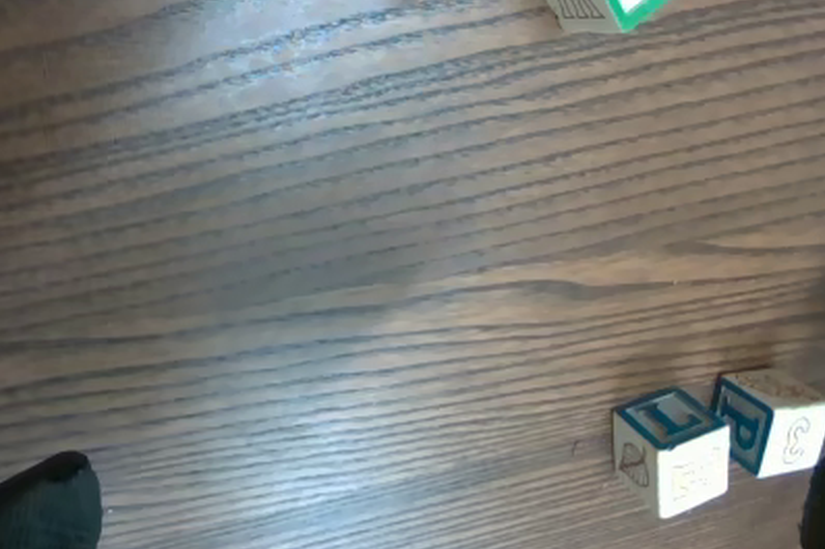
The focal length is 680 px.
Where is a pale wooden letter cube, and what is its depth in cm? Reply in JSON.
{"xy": [672, 438], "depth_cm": 23.4}
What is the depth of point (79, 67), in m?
0.160
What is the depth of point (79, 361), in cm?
18.0
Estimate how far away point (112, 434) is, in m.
0.190
